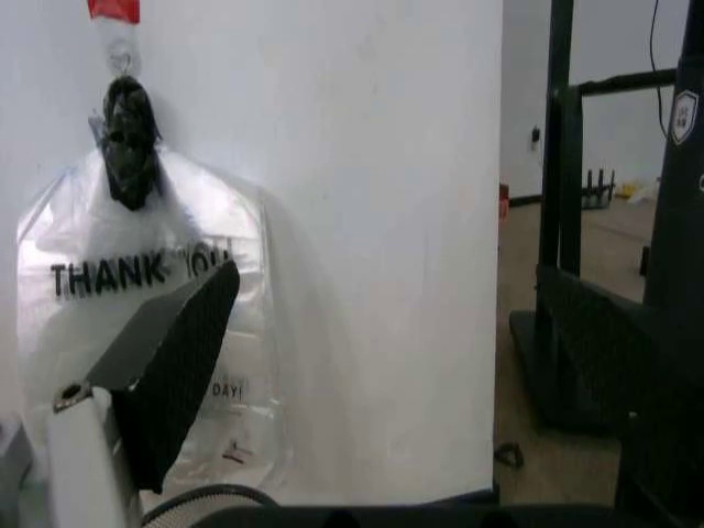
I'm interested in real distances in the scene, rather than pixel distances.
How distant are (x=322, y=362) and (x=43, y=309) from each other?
0.36 metres

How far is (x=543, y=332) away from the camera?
1.01m

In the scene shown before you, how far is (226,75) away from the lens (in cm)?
46.5

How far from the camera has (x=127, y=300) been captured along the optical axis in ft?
1.50

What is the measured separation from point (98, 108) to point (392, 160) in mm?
390

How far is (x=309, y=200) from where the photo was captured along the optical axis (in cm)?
51.1

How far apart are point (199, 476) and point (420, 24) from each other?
1.913 ft

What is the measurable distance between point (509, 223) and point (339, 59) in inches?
84.47

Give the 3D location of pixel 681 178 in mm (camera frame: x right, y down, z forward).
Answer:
(383, -77, 407)

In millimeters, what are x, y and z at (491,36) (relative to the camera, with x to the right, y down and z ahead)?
(202, -245, 501)

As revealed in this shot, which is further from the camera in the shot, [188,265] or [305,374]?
[305,374]

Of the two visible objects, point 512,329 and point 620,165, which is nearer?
point 512,329

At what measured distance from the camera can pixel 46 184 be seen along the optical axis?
0.46 meters

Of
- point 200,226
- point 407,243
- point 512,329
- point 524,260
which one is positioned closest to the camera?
point 200,226

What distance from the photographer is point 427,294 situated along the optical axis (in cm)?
56.5

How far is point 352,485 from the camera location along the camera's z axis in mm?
616

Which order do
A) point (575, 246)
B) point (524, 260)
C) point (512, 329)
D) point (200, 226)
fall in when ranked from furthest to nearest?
point (524, 260), point (512, 329), point (575, 246), point (200, 226)

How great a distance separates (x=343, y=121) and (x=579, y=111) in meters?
0.64

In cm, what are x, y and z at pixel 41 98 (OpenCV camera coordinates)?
(-38.4, -15.9, 44.2)

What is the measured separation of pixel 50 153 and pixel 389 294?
48.1 cm

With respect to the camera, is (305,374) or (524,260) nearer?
(305,374)

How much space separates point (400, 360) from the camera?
58.0 cm

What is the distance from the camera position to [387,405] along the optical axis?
0.59 metres
